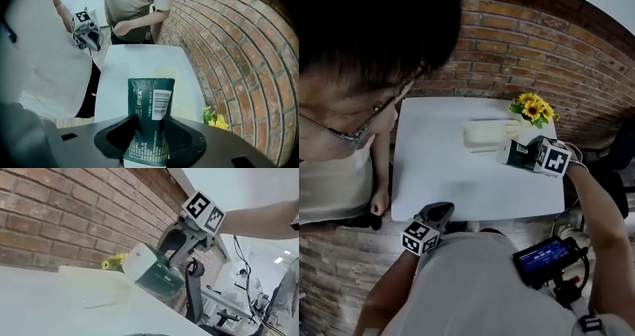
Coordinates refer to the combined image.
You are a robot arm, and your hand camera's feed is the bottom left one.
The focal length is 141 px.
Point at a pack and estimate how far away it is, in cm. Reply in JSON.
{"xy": [153, 272], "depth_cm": 30.4}
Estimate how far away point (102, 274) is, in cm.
44.1
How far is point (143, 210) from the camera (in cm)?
75.0
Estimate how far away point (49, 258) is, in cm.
49.3
